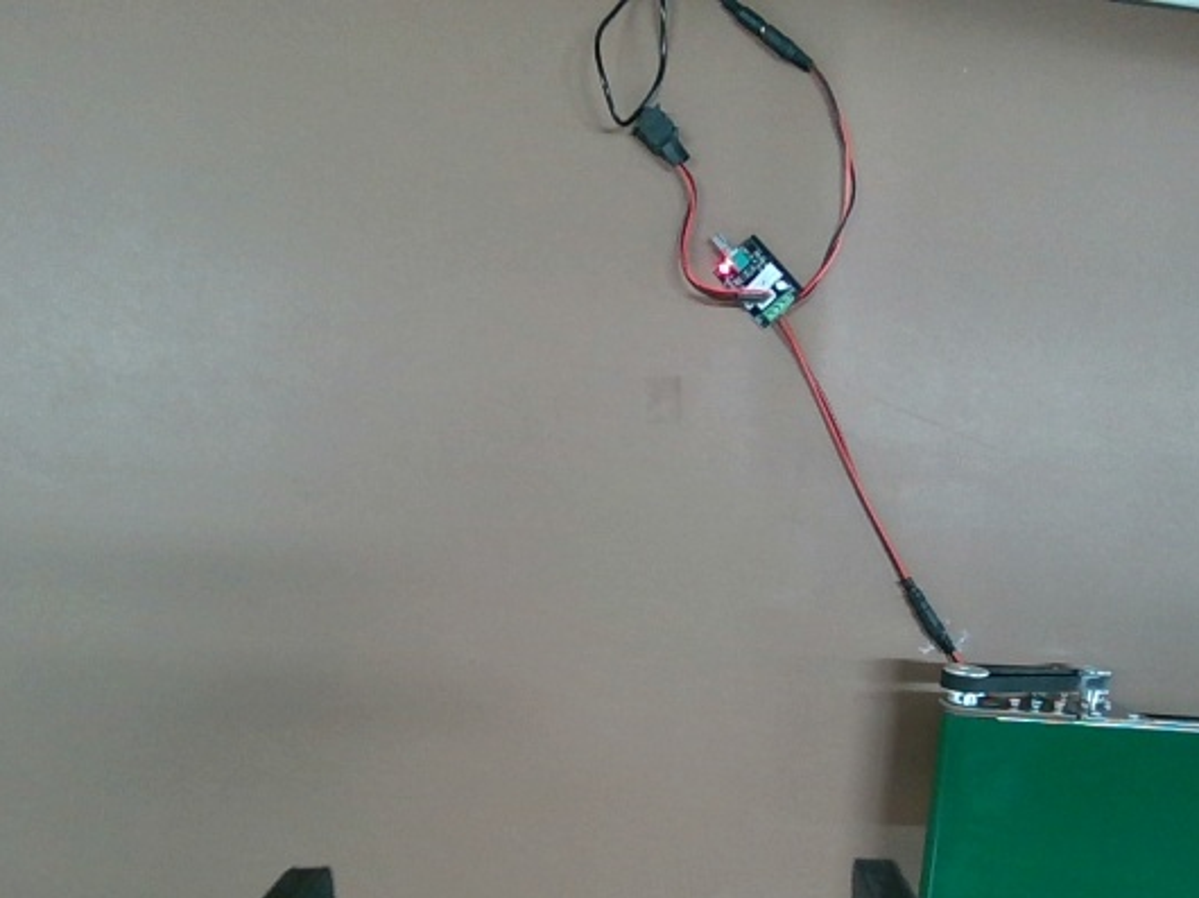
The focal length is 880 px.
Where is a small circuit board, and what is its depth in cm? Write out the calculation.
Pixel: (749, 265)
Edge pixels: (721, 236), (784, 313)
Apparent span = √((784 − 721)² + (313 − 236)²) = 99 px
Actual span ≈ 6.3 cm
Distance = focal length × actual span / apparent span = 880 × 6.3 / 99 = 56.0 cm
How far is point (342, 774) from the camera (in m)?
0.581
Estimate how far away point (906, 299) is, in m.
0.569
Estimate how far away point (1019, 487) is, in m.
0.587
